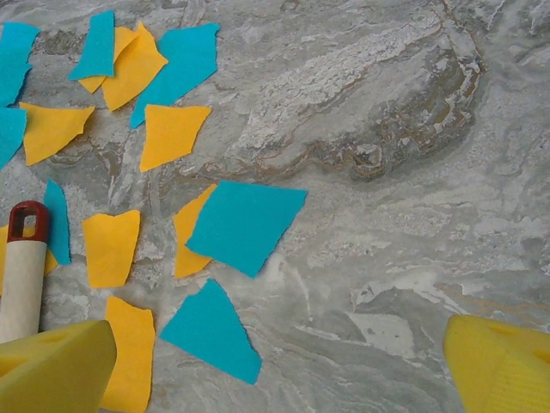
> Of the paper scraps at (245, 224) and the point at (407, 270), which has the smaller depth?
point at (407, 270)
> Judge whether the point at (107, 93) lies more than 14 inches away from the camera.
no
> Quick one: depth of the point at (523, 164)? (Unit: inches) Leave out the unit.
7.1
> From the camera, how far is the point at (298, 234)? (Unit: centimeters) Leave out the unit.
20.2
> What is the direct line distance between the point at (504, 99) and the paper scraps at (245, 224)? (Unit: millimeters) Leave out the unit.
169
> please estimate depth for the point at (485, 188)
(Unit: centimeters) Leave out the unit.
18.2
